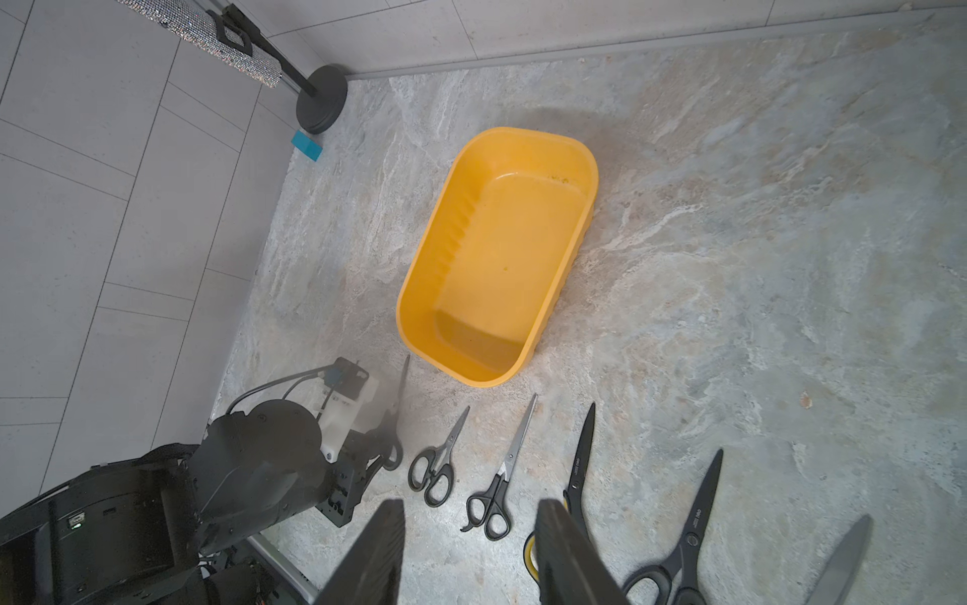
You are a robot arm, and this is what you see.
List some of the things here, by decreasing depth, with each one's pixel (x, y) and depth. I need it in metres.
- black round-base stand: [316, 114], 0.626 m
- blue sponge: [311, 149], 0.622 m
- yellow plastic bin: [506, 227], 0.425 m
- black scissors: [437, 459], 0.421 m
- black scissors: [496, 523], 0.376 m
- black scissors: [572, 494], 0.340 m
- black scissors: [684, 558], 0.293 m
- grey knife blade: [833, 585], 0.253 m

